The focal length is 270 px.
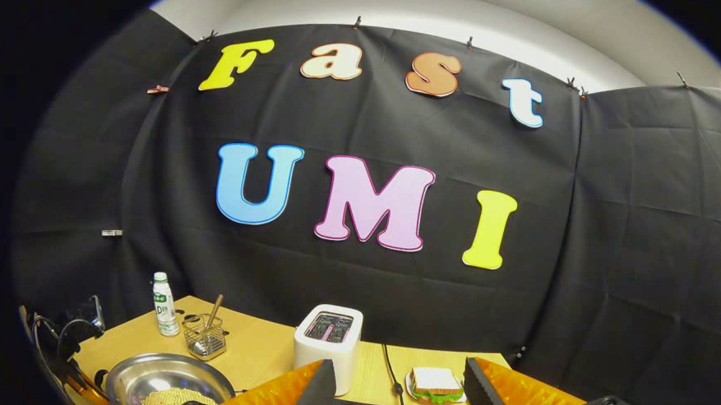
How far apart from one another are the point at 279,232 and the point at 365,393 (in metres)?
0.655

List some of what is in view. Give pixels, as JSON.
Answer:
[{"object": "pot", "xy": [164, 383]}]

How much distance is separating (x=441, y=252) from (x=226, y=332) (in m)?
0.791

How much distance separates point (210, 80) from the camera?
35.42 inches

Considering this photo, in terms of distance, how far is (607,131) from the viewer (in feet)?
2.586

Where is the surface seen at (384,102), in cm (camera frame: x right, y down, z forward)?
(7.6, -43.5, 94.9)

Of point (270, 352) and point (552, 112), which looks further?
point (552, 112)

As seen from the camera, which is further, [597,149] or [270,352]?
[597,149]

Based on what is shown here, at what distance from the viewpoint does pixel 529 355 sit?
2.690ft

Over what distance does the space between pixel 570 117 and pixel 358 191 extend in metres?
1.095

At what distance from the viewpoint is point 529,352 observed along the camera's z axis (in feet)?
2.702

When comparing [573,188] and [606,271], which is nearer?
[606,271]

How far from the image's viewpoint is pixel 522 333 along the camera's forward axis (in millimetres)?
860

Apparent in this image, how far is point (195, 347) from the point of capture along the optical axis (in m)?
0.462

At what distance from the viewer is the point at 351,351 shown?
17.77 inches

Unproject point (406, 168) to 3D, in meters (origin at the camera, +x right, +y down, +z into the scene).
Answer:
(0.158, -0.137, 0.929)

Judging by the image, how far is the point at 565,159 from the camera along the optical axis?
3.021 feet

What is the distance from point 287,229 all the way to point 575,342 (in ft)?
4.069
